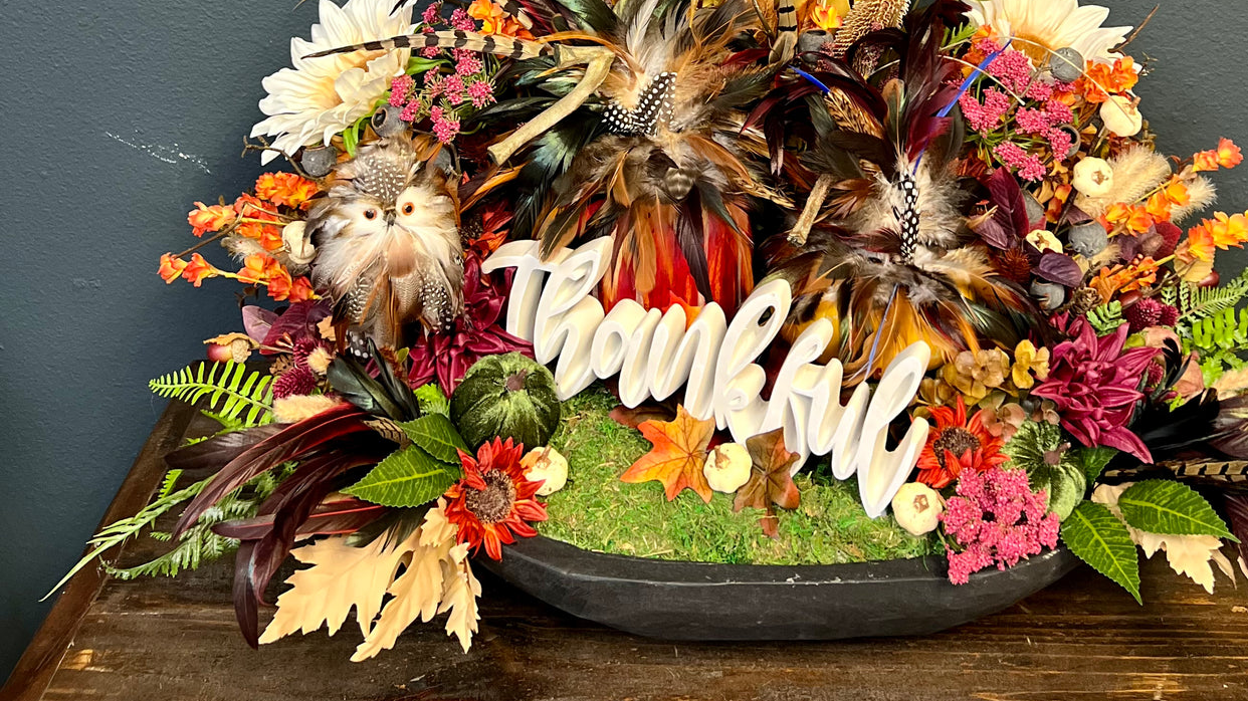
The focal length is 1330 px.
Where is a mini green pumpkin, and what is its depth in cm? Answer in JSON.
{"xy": [505, 402], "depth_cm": 88.1}
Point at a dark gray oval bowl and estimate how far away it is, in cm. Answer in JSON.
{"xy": [766, 594], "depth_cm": 82.4}
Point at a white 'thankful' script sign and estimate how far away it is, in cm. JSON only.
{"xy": [714, 365], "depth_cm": 87.0}
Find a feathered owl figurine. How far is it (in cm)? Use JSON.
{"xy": [387, 245], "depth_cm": 87.2}
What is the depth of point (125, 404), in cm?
122.3
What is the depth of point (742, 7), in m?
0.89
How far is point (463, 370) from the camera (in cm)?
92.0
